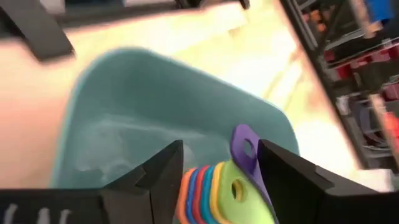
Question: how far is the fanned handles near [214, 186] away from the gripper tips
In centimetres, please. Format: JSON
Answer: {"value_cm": 2.0}

